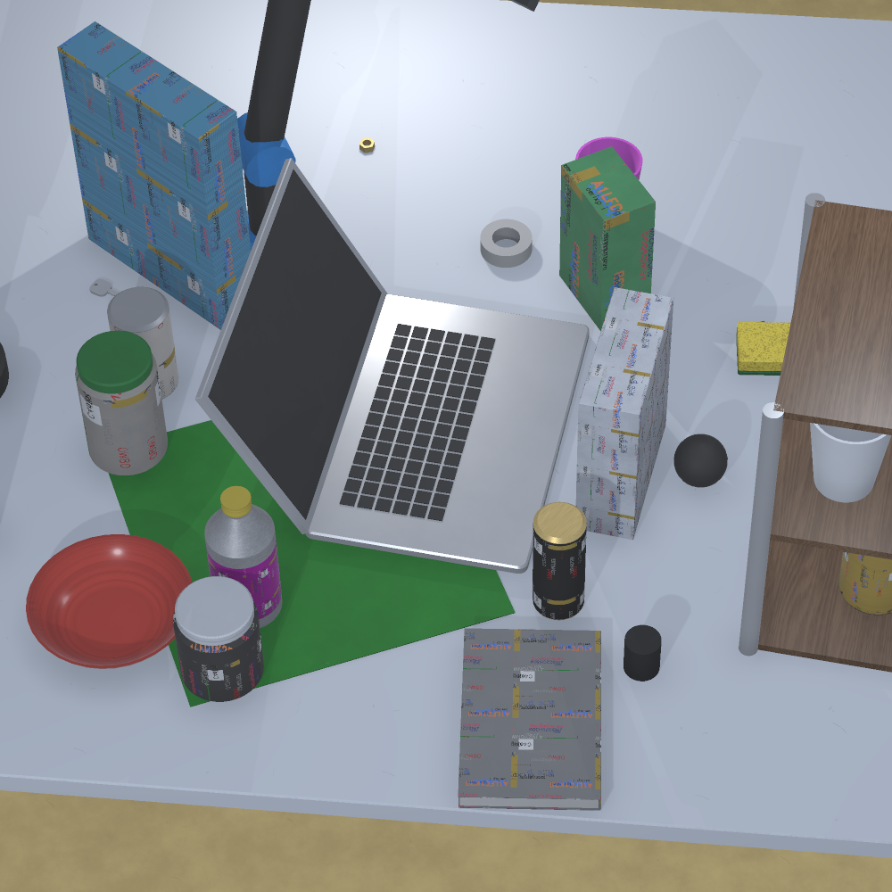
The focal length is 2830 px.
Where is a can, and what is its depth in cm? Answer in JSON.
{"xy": [558, 560], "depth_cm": 280.9}
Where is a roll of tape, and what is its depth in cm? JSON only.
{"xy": [507, 253], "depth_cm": 320.0}
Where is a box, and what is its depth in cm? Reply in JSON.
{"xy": [623, 411], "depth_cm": 280.5}
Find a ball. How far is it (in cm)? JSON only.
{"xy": [700, 460], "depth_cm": 295.8}
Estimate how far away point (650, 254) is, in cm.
309.1
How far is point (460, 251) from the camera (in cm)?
323.0
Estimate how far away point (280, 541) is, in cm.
296.1
